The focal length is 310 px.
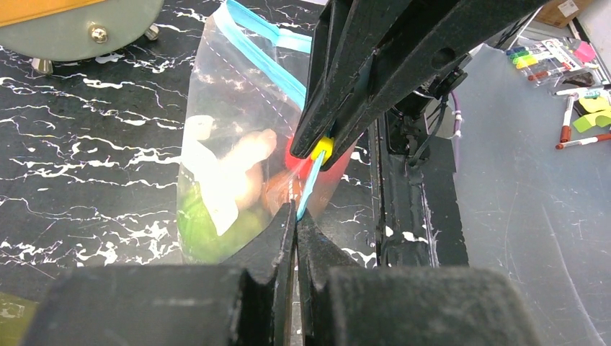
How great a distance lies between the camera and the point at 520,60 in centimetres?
64.6

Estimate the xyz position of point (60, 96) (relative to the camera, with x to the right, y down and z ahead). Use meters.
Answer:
(-0.324, -0.108, 0.416)

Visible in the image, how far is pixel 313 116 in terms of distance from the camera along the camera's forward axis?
14.7 centimetres

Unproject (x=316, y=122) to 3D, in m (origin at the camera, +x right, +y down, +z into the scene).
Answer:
(0.008, -0.025, 0.148)

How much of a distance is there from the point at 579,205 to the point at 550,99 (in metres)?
0.238

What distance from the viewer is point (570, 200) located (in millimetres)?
513

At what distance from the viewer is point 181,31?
0.512 metres

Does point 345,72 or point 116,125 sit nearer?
point 345,72

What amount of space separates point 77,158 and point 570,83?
2.949ft

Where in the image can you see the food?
(217, 209)

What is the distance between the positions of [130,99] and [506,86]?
2.227 feet

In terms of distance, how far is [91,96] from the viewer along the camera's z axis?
0.425 m

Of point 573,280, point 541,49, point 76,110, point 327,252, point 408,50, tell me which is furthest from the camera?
point 541,49

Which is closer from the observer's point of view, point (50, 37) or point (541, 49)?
point (50, 37)

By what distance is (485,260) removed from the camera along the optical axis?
428 millimetres

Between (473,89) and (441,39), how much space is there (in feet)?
1.852

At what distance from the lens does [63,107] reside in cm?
41.0

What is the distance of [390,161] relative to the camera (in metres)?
0.473
